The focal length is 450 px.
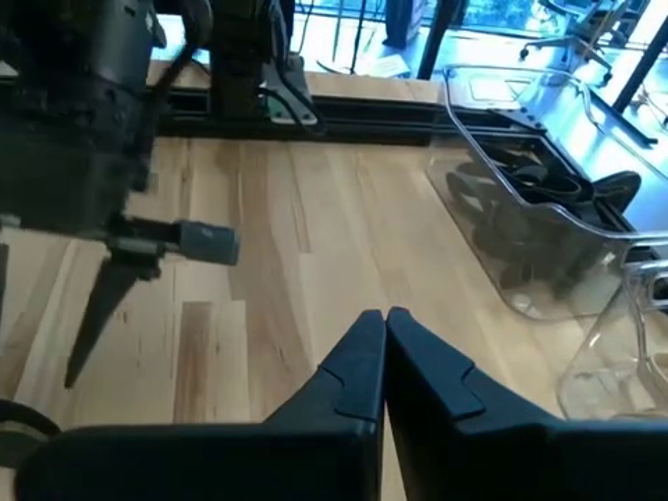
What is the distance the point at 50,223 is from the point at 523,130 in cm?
52.9

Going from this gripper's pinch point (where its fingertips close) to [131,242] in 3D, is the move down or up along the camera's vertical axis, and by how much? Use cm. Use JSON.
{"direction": "up", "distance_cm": 2.2}

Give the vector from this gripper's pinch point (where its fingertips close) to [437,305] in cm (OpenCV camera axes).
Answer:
(6.9, 2.5, 24.8)

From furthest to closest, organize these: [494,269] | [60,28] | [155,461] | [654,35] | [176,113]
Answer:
[654,35]
[176,113]
[494,269]
[60,28]
[155,461]

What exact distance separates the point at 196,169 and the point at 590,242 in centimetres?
34.3

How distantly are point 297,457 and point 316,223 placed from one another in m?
0.374

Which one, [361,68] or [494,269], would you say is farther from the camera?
[361,68]

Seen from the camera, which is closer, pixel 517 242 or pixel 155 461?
pixel 155 461

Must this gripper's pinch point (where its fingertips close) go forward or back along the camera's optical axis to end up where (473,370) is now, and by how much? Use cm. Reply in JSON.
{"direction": "back", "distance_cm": 3.7}

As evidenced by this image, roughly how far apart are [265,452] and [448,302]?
1.121 feet

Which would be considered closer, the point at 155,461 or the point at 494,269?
the point at 155,461

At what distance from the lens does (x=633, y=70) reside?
277.0cm

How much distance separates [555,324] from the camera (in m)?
0.359

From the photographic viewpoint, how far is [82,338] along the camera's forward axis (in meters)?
0.234

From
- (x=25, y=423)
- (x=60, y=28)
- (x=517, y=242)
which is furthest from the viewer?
(x=517, y=242)

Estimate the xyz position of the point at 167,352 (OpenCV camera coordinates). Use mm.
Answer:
(-107, 66, 294)

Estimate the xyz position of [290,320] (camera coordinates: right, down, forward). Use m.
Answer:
(-0.031, 0.051, 0.327)

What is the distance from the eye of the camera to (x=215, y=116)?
0.475 metres

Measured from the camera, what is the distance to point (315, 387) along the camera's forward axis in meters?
0.067

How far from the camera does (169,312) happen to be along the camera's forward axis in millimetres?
317

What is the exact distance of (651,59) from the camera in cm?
265.9

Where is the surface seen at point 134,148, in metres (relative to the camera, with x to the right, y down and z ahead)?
(-0.095, -0.049, 0.217)

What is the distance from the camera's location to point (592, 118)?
9.089ft

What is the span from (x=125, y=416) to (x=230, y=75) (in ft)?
1.077

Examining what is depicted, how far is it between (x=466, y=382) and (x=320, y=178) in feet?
1.314

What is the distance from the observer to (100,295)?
0.757 ft

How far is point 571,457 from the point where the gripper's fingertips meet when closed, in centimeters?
7.5
